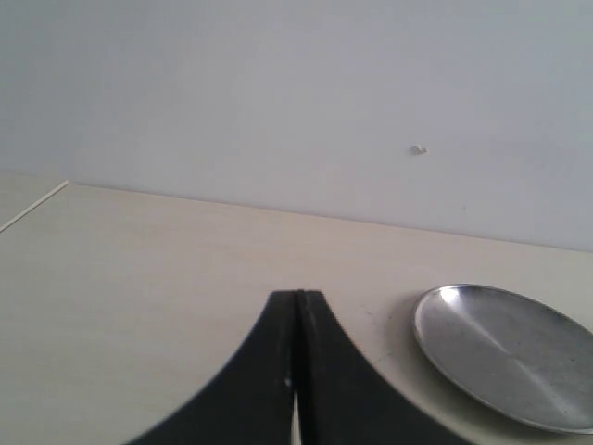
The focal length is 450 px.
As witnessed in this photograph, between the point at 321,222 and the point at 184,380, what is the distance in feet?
1.164

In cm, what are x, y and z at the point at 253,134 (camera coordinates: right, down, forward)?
(-6.0, -9.8, 66.7)

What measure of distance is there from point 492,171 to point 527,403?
0.357 m

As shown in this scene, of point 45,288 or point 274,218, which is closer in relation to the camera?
point 45,288

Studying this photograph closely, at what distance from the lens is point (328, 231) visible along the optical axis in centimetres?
66.7

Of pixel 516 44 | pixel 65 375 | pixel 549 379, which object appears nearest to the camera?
pixel 65 375

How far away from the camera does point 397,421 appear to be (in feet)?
0.210

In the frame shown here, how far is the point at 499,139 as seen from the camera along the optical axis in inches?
25.54

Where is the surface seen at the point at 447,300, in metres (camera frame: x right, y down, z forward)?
(0.170, 0.110, 0.511)

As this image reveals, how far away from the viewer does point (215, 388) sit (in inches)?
2.86

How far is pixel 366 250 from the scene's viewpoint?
24.68 inches

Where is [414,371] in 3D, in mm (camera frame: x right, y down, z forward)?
(110, 156, 423)

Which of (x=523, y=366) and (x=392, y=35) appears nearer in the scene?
(x=523, y=366)

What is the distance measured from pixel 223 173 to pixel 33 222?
0.852ft

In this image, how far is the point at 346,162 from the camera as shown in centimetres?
67.7

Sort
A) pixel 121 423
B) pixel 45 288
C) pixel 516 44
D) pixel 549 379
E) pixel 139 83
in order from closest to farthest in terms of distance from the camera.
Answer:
pixel 121 423
pixel 549 379
pixel 45 288
pixel 516 44
pixel 139 83

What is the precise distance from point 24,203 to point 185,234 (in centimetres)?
23.2

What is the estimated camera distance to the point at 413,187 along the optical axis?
689 millimetres

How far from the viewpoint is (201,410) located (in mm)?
66

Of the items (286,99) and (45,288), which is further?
(286,99)

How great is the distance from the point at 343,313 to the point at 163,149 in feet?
1.228

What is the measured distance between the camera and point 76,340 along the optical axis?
411 mm

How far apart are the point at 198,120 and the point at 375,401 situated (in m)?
0.630
